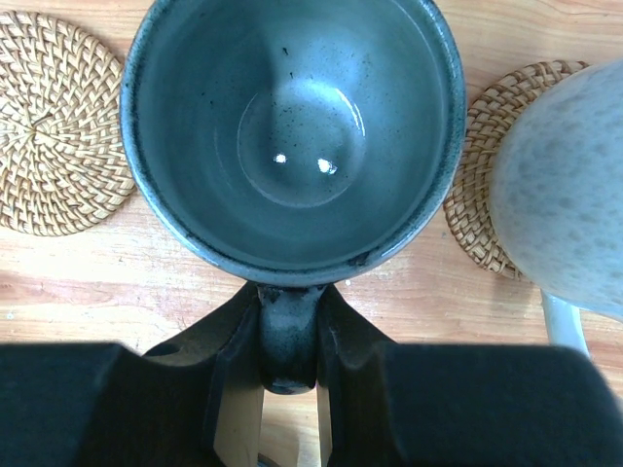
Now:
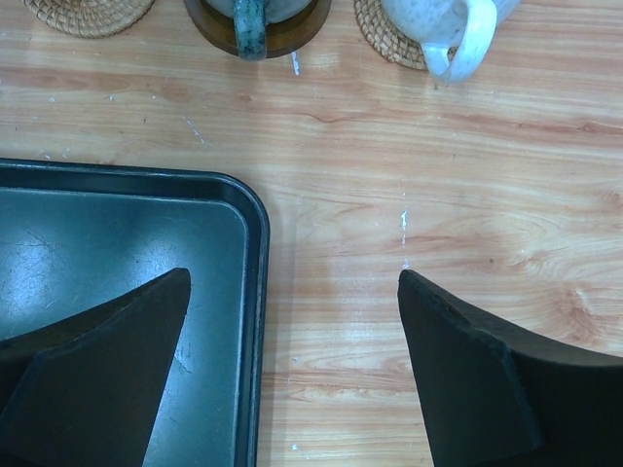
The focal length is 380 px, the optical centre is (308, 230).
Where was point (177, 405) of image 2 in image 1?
out of view
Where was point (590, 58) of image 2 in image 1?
out of view
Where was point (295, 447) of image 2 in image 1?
out of view
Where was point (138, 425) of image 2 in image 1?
on the gripper
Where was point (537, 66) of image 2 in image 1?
out of view
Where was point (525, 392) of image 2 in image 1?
on the gripper
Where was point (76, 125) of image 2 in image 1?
hidden
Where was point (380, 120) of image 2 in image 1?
hidden
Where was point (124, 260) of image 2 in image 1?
out of view
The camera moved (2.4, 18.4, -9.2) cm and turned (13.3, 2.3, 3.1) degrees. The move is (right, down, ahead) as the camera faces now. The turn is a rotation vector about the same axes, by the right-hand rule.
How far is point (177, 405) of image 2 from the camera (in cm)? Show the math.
In image 1: out of view, so can't triangulate
Estimated depth: about 25.0 cm
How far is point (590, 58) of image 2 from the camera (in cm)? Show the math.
In image 1: out of view, so can't triangulate
Estimated depth: about 29.4 cm
